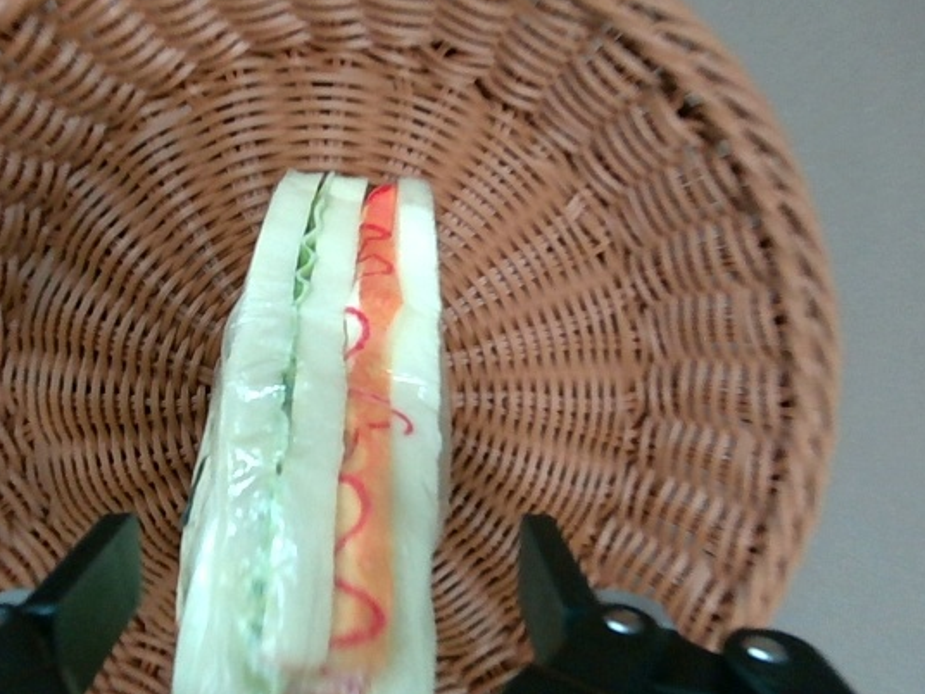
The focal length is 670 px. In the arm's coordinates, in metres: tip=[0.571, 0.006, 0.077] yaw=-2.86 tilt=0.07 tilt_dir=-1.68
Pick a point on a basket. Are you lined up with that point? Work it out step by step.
Basket: pixel (33, 235)
Spot straight below the gripper: (334, 527)
Error right in the picture ≈ -0.101 m
Error up in the picture ≈ 0.073 m
Picture right, in the arm's axes = (cos(yaw), sin(yaw)) = (cos(-2.86), sin(-2.86)) = (-0.961, -0.278)
Picture up, in the arm's axes = (-sin(yaw), cos(yaw)) = (0.278, -0.961)
Move = error right × picture right + error up × picture up = -0.101 × (-0.961, -0.278) + 0.073 × (0.278, -0.961) = (0.117, -0.042) m
Goal = tip + move = (0.571, 0.006) + (0.117, -0.042) = (0.688, -0.036) m
Length of the move = √(0.117² + (-0.042)²) = 0.124 m
Lined up (within 0.02 m)? 0.124 ≥ 0.02, so no
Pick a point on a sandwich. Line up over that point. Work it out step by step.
Sandwich: pixel (327, 475)
Spot straight below the gripper: (334, 527)
Error right in the picture ≈ -0.001 m
Error up in the picture ≈ 0.019 m
Picture right, in the arm's axes = (cos(yaw), sin(yaw)) = (cos(-2.86), sin(-2.86)) = (-0.961, -0.278)
Picture up, in the arm's axes = (-sin(yaw), cos(yaw)) = (0.278, -0.961)
Move = error right × picture right + error up × picture up = -0.001 × (-0.961, -0.278) + 0.019 × (0.278, -0.961) = (0.006, -0.018) m
Goal = tip + move = (0.571, 0.006) + (0.006, -0.018) = (0.577, -0.012) m
Length of the move = √(0.006² + (-0.018)²) = 0.019 m
Lined up before moving (within 0.02 m)? 0.019 < 0.02, so yes
